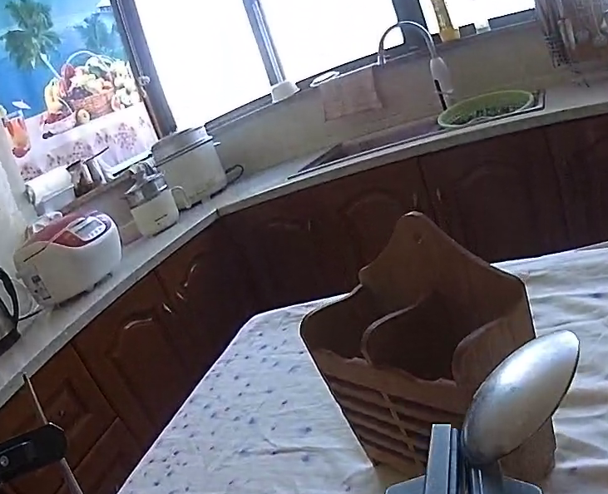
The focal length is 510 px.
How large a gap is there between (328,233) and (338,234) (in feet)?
0.100

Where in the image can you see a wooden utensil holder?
(420, 368)

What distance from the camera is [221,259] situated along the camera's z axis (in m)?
1.703

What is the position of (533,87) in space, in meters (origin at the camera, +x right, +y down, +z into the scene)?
(0.755, -0.572, 1.586)

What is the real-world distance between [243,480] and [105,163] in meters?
2.045

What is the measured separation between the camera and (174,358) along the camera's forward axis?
56.36 inches

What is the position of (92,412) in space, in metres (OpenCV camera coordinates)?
(-0.550, 0.378, 1.159)

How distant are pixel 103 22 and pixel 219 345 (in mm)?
1762

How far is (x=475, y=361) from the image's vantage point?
0.802 feet

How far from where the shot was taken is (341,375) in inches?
13.46

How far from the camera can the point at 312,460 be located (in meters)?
0.423

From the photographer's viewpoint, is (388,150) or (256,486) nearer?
(256,486)

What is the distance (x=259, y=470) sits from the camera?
1.449 feet

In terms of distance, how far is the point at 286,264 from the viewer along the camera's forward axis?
1.703m

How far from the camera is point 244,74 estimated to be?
231.5 centimetres

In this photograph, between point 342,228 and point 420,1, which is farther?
point 420,1

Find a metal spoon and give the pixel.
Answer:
(524, 397)

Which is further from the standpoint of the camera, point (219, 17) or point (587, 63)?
point (219, 17)

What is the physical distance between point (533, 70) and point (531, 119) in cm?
52.3
